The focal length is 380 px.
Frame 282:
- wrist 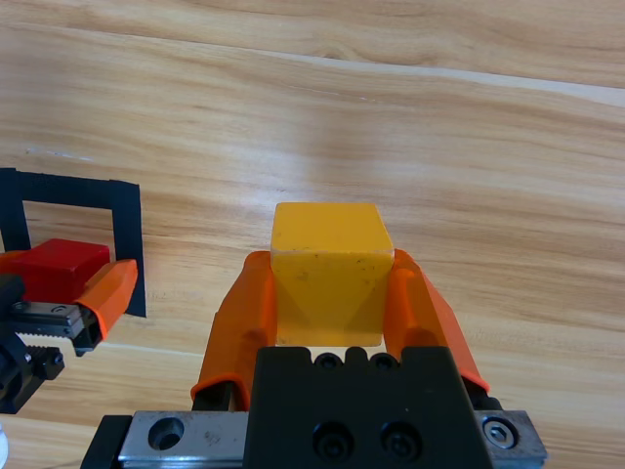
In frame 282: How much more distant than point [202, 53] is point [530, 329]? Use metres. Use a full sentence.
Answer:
Relative to the camera, point [530, 329] is deeper than point [202, 53] by 0.057 metres.
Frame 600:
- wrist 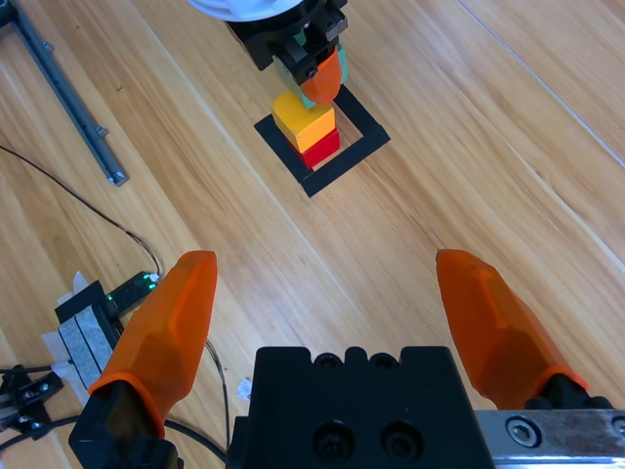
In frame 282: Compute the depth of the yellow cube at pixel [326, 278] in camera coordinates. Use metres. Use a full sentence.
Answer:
From the lens, the yellow cube at pixel [326, 278] is about 0.128 metres away.
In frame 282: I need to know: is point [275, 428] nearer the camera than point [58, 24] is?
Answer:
Yep
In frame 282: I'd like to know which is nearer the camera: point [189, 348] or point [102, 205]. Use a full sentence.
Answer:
Comparing how far point [189, 348] and point [102, 205] are from the camera, the nearer is point [102, 205].
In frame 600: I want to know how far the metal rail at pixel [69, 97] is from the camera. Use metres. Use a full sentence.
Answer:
The picture puts the metal rail at pixel [69, 97] at a depth of 0.421 metres.
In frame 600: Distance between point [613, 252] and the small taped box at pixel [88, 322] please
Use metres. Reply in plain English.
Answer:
Straight-line distance, point [613, 252] to the small taped box at pixel [88, 322]: 0.501 metres.
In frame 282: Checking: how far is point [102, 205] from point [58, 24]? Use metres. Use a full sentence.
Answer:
The segment joining point [102, 205] and point [58, 24] has a length of 0.108 metres.
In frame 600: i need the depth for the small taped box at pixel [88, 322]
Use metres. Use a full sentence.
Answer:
Relative to the camera, the small taped box at pixel [88, 322] sits at a depth of 0.370 metres.
